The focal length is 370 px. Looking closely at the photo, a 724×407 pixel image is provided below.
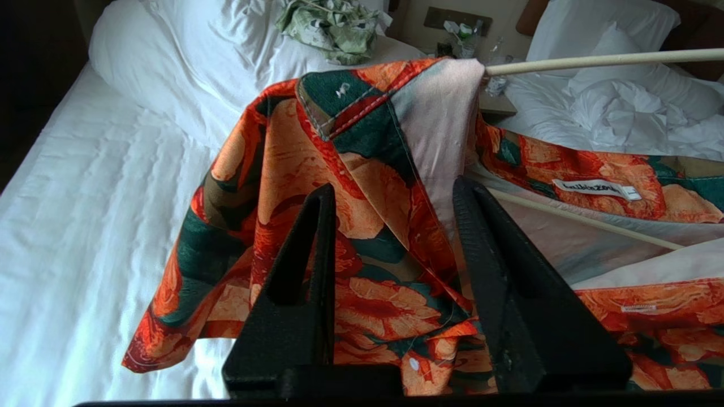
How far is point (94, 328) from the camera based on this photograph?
61.9cm

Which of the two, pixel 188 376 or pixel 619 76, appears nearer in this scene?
pixel 188 376

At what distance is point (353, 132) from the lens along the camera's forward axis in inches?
5.07

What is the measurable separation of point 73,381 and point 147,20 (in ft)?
2.885

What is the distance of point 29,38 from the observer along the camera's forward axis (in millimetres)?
1518

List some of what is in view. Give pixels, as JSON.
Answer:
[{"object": "hanger rod", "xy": [593, 60]}]

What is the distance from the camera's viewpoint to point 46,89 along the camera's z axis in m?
1.672

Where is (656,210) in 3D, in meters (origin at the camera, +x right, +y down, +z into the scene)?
(0.165, 0.002, 0.199)

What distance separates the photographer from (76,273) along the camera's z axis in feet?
2.219

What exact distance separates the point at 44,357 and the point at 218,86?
652mm

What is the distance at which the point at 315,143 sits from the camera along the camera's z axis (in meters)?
0.139

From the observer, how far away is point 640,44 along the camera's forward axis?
180.9 centimetres

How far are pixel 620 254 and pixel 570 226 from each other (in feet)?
0.134

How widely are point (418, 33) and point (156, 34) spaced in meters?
1.210

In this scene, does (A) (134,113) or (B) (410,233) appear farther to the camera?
(A) (134,113)

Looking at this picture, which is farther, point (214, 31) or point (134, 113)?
point (134, 113)

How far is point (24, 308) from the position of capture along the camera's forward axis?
2.014ft

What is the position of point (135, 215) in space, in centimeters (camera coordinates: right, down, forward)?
(-49.3, 1.8, 79.1)
